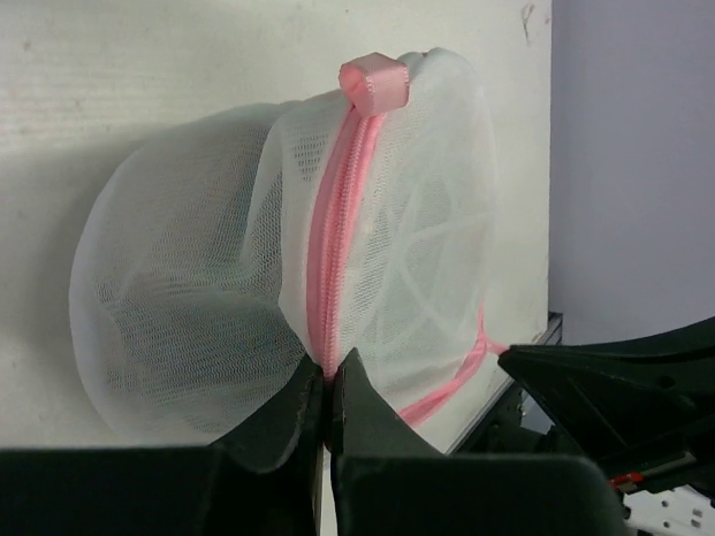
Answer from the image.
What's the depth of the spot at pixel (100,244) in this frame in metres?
around 0.175m
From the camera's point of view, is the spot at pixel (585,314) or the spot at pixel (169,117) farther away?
the spot at pixel (585,314)
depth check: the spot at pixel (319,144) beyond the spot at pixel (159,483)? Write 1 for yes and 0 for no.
1
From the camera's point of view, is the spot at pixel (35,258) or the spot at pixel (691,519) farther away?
the spot at pixel (691,519)
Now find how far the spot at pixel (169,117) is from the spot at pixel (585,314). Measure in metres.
around 0.705m
